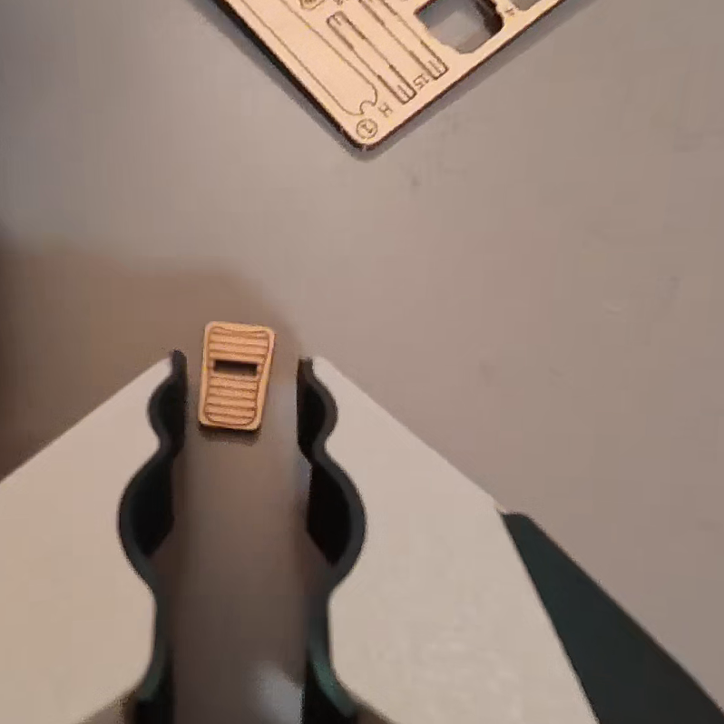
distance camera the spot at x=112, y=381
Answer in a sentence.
Along the camera's viewing axis, the spot at x=112, y=381 is 0.151m out.
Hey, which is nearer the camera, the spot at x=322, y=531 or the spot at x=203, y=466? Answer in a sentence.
Of the two, the spot at x=322, y=531 and the spot at x=203, y=466, the one nearest the camera is the spot at x=322, y=531.
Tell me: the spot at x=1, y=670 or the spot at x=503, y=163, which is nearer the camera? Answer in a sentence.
Looking at the spot at x=1, y=670 and the spot at x=503, y=163, what sits nearer the lens is the spot at x=1, y=670.
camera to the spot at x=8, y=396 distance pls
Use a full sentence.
The distance from the camera to the spot at x=8, y=396 comes out to 0.147m.
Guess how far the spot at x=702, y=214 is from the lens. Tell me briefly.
Measured from the camera, the spot at x=702, y=214 is 0.181m away.
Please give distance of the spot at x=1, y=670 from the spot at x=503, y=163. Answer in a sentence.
The distance from the spot at x=1, y=670 to the spot at x=503, y=163 is 0.152m.
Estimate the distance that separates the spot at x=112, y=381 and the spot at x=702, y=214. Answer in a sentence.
The vector from the spot at x=112, y=381 to the spot at x=702, y=214 has a length of 0.136m.
